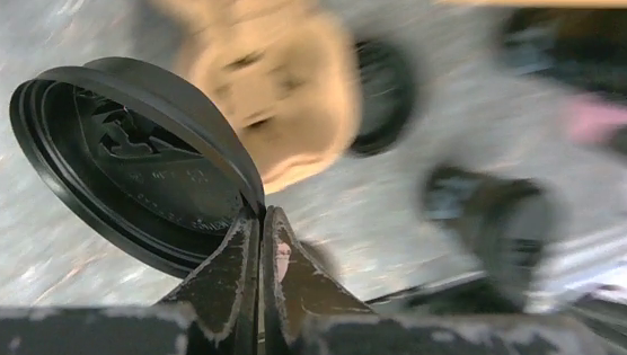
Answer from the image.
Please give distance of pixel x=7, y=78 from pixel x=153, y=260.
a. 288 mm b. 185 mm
b
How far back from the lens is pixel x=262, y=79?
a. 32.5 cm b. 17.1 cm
a
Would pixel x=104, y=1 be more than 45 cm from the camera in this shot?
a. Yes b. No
b
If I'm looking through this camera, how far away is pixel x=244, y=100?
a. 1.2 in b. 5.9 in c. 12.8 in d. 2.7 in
c
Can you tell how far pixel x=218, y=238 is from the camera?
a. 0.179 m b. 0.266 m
a
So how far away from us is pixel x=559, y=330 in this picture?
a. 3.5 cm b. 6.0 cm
a
